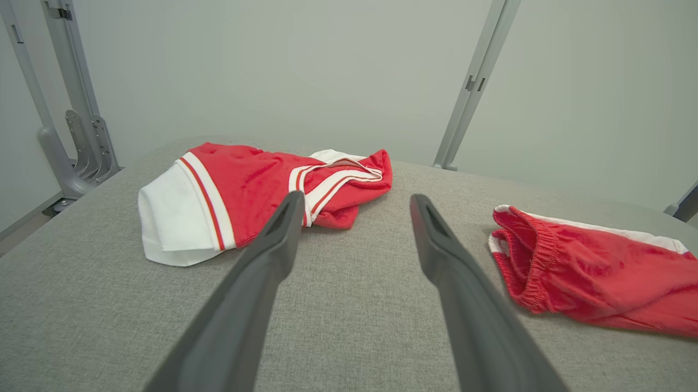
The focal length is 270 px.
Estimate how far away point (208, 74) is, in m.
0.647
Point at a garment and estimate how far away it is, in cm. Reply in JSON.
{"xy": [209, 203], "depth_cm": 22.7}
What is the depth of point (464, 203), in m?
0.366
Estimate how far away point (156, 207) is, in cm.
21.3
